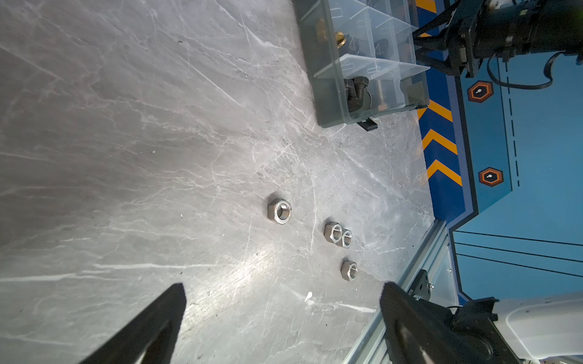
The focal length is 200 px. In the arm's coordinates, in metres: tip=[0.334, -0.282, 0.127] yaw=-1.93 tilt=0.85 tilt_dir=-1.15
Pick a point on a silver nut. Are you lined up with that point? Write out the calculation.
Silver nut: pixel (280, 207)
Going straight down, the gripper lands at: (208, 250)
Gap right in the picture ≈ 0.077 m
Gap up in the picture ≈ 0.032 m
Picture right, in the arm's axes = (cos(yaw), sin(yaw)) = (cos(-1.93), sin(-1.93)) = (-0.352, -0.936)
Picture up, in the arm's axes = (-sin(yaw), cos(yaw)) = (0.936, -0.352)
Move = gap right · picture right + gap up · picture up = 0.077 · (-0.352, -0.936) + 0.032 · (0.936, -0.352) = (0.003, -0.083) m
Goal = tip + move = (0.334, -0.282) + (0.003, -0.083) = (0.337, -0.365) m
Length of the move = √(0.003² + (-0.083)²) = 0.083 m
Lined up (within 0.02 m)? 0.083 ≥ 0.02, so no
